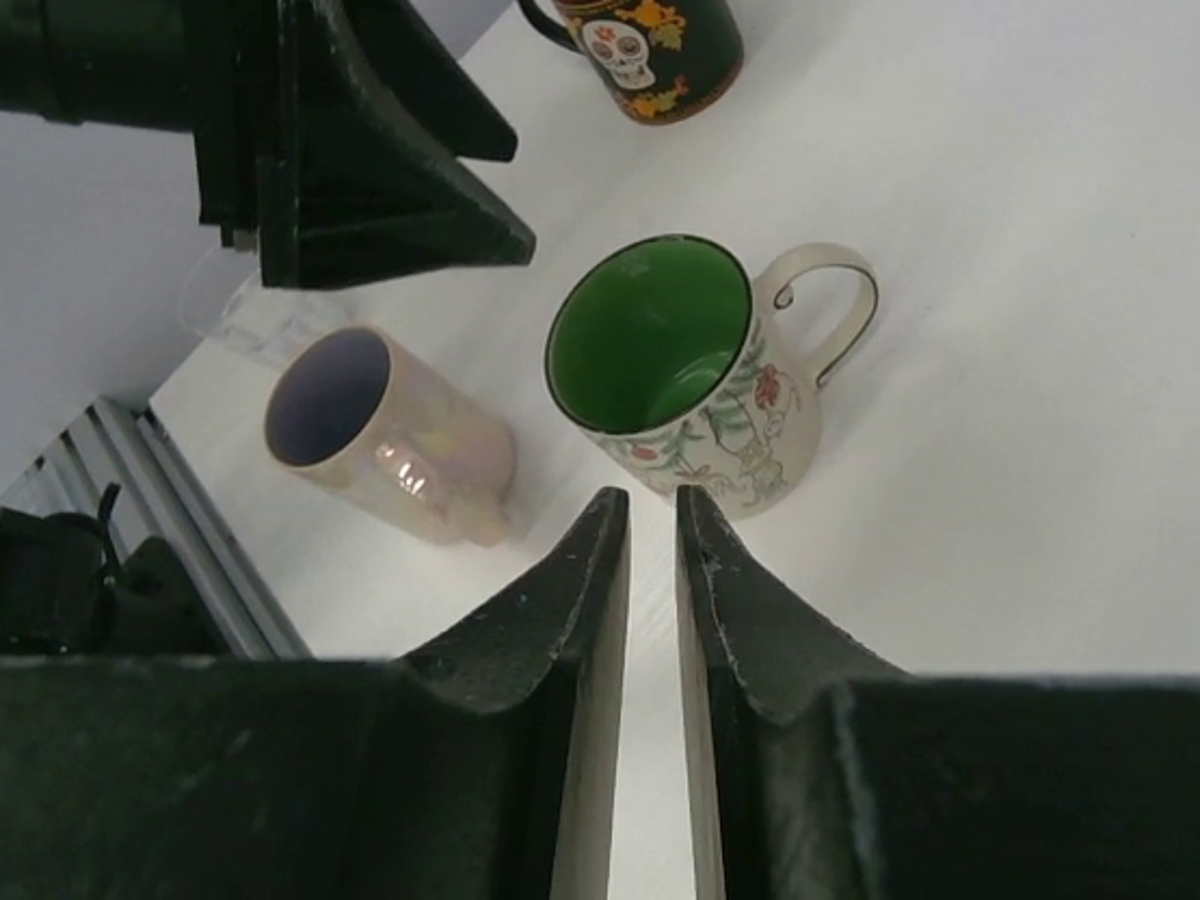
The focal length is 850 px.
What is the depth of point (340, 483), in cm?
41.9
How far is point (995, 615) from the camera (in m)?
0.361
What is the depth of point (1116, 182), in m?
0.434
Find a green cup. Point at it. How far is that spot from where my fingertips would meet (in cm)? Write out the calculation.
Where the fingertips would meet: pixel (651, 503), depth ≈ 14.9 cm
Green cup: pixel (675, 371), depth ≈ 46.3 cm
Forward = object depth - fingertip depth = 46.3 - 14.9 = 31.4 cm
Right of the fingertips ≈ 0.6 cm
Down from the fingertips ≈ -2.9 cm
Total distance = √(forward² + right² + down²) = √(31.4² + 0.6² + (-2.9)²) = 31.5 cm
